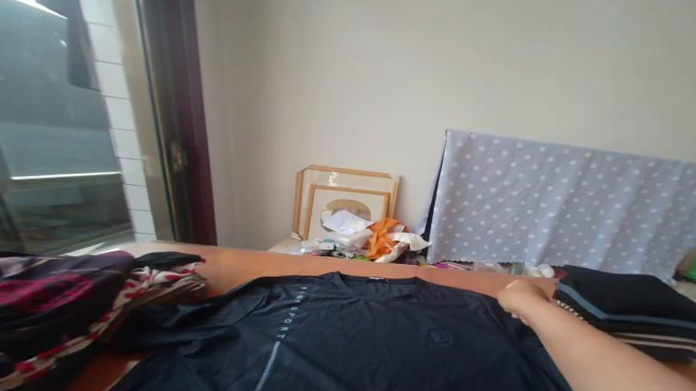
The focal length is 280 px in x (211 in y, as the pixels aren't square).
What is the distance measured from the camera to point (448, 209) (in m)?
1.16

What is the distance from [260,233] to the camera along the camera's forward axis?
65.07 inches

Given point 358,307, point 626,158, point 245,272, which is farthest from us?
point 626,158

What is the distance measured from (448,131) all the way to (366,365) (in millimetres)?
1053

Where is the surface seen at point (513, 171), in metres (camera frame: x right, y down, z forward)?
(0.683, -0.140, 1.111)

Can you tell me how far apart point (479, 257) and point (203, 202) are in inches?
49.89

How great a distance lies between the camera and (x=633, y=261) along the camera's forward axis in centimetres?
112.9

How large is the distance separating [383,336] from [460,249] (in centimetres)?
94.5

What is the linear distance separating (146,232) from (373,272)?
1.29m

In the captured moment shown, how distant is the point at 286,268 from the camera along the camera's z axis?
649 mm

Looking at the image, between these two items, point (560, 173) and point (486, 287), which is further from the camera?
point (560, 173)

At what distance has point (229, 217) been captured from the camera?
65.56 inches

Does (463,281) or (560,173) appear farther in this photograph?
(560,173)

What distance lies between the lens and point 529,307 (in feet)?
1.12

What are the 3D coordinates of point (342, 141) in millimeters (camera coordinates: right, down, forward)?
(-10, -312, 1379)

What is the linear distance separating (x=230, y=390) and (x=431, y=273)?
472 millimetres

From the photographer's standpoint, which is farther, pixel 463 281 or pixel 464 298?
pixel 463 281

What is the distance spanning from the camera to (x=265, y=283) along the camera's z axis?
1.862ft

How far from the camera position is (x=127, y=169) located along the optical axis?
4.562ft

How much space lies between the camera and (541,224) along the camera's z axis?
3.734 feet

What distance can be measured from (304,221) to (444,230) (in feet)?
2.41

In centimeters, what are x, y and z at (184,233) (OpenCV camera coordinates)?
(-68.5, 23.0, 138.3)

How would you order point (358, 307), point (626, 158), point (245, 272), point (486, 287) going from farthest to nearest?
point (626, 158) → point (245, 272) → point (486, 287) → point (358, 307)
